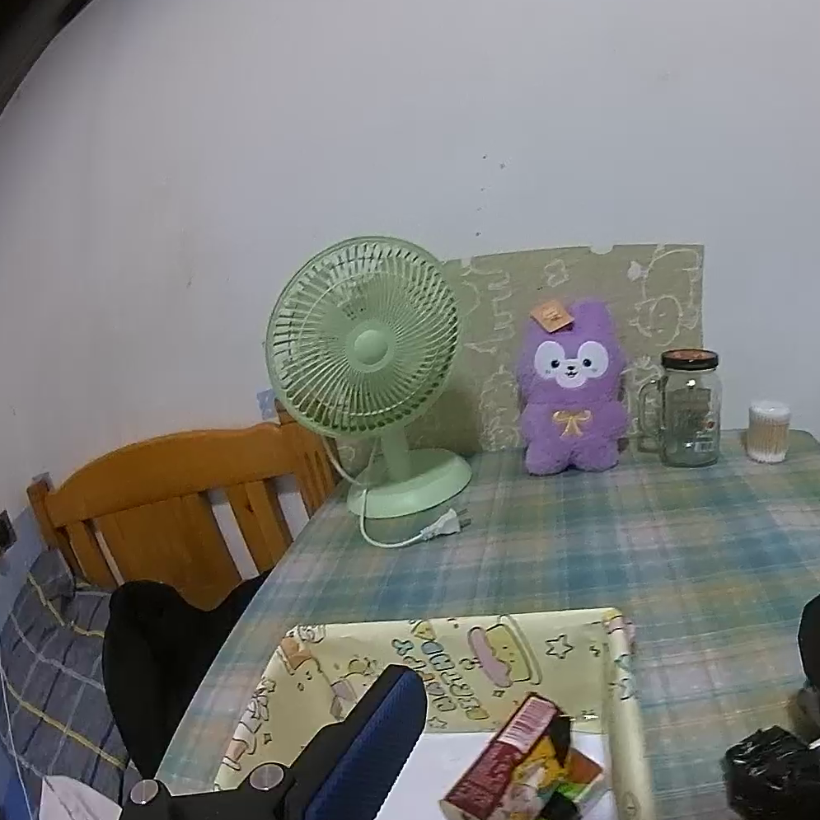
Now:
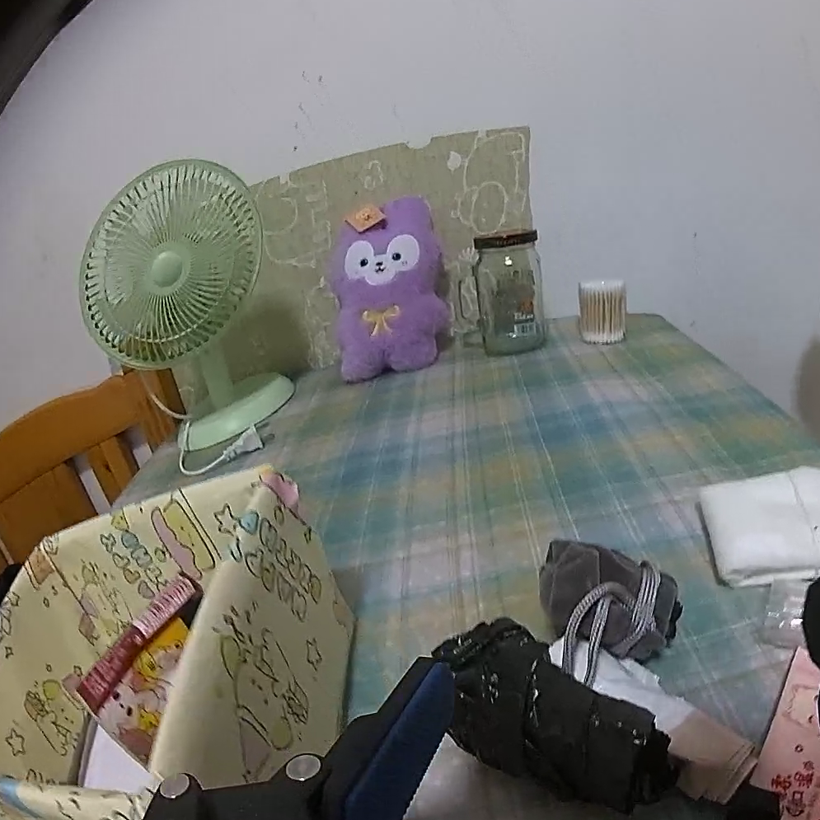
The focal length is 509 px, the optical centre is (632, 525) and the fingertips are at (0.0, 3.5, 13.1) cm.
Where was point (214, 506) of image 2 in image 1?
[549, 634]
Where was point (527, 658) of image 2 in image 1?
[818, 759]
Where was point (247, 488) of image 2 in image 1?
[590, 625]
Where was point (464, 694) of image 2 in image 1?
[770, 785]
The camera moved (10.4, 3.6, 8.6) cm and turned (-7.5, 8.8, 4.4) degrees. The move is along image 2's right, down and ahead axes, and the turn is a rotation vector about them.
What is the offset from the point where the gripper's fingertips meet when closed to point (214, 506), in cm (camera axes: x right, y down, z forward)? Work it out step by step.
In image 1: (549, 634)
Lens distortion: too large to triangulate
Depth ≈ 16.7 cm
Right of the camera ≈ -18.4 cm
Down from the camera ≈ -0.8 cm
Offset = (right, down, depth) − fingertips = (-18.4, -0.8, 16.7) − (0.0, 3.5, 13.1) = (-18.4, -4.3, 3.6) cm
Would closing now pinch that exact spot? no
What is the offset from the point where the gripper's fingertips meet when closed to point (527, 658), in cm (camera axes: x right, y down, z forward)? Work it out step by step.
In image 1: (818, 759)
Lens distortion: too large to triangulate
Depth ≈ 17.4 cm
Right of the camera ≈ -3.8 cm
Down from the camera ≈ 4.8 cm
Offset = (right, down, depth) − fingertips = (-3.8, 4.8, 17.4) − (0.0, 3.5, 13.1) = (-3.8, 1.3, 4.3) cm
Would closing now pinch that exact spot? no
